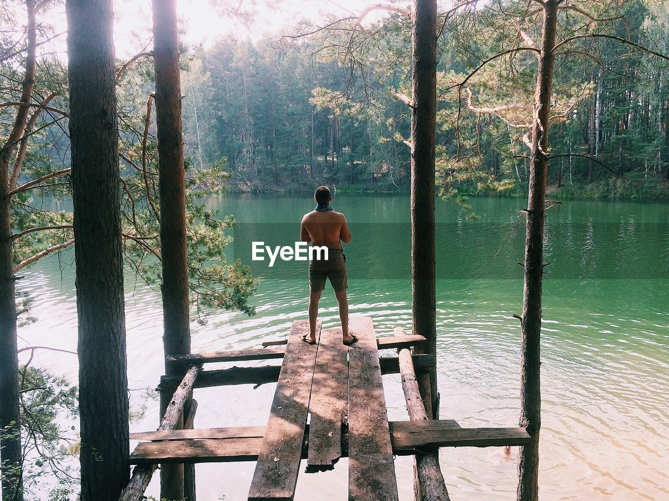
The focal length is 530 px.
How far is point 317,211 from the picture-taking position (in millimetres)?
5438

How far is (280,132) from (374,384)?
190 feet

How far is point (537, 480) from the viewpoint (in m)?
5.77

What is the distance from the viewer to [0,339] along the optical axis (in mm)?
6129

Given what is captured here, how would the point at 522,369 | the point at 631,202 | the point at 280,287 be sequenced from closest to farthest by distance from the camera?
1. the point at 522,369
2. the point at 280,287
3. the point at 631,202

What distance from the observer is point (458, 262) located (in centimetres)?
1962

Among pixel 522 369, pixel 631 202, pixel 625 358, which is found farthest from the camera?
pixel 631 202

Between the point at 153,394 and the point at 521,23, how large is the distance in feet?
25.2

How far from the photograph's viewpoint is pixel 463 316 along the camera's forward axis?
528 inches

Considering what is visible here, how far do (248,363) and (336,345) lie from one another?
6690 mm

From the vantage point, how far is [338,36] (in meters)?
7.27

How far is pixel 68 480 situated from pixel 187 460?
102 inches

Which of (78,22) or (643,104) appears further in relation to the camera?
(643,104)

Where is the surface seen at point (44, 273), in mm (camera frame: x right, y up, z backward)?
(-10917, -860, -19834)

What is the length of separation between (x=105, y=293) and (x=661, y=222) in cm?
2833

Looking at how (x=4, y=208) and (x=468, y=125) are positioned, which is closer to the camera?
(x=4, y=208)

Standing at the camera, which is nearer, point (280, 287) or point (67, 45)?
point (67, 45)

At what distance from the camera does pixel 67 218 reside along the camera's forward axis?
25.8ft

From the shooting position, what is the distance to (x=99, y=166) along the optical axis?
3279 mm

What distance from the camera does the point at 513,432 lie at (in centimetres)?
369

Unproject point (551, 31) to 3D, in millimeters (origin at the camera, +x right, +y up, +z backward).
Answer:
(2326, 2352, -5633)

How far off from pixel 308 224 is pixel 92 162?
8.27 ft

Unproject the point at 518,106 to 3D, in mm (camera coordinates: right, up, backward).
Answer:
(2223, 1745, -6348)
